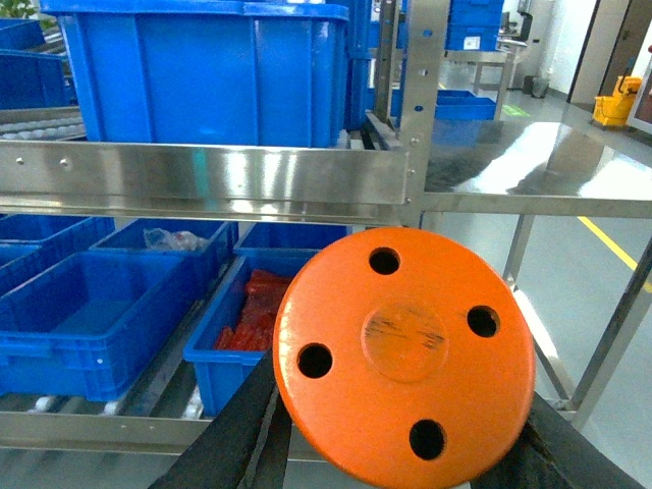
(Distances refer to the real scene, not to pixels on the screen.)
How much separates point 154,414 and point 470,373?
90.6 centimetres

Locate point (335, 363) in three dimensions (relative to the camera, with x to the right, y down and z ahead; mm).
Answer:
(1, 18, 66)

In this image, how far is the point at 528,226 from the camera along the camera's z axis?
1.44 meters

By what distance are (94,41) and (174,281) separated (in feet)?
2.41

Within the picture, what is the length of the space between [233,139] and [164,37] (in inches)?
5.19

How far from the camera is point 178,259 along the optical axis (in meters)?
1.17

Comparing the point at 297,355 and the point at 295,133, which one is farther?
the point at 295,133

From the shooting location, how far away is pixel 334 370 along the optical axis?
65 mm

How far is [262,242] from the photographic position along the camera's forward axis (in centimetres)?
151.6

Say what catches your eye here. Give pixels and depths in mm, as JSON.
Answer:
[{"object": "orange cap", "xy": [405, 356], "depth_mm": 66}]

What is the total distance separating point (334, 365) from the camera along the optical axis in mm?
66

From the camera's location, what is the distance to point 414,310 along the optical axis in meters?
0.07

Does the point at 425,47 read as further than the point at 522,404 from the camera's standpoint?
Yes

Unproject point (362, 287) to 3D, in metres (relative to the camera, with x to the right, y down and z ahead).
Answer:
(0.005, 0.006, 0.069)

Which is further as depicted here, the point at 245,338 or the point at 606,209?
the point at 245,338

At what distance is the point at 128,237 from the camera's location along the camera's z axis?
1.38 metres

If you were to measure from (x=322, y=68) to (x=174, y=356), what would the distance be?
76.9 cm

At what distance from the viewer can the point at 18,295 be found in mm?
952
